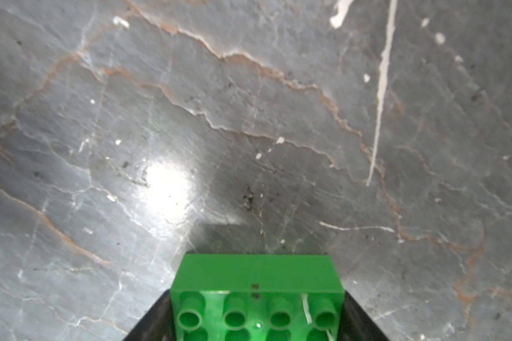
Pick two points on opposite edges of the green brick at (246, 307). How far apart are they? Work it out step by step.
True size ≈ 6.1 cm
Edge pixels: (172, 307), (340, 308)
Size in pixels = sqrt((340 - 172)^2 + (308 - 307)^2) = 168 px
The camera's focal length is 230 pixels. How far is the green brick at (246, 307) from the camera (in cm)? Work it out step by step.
Distance = focal length * true size / size in pixels = 230 * 6.1 / 168 = 8.4 cm
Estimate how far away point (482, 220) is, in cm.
9.5
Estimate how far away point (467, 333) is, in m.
0.117
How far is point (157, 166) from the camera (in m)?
0.085
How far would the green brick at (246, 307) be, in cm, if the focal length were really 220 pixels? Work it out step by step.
Distance = focal length * true size / size in pixels = 220 * 6.1 / 168 = 8.0 cm
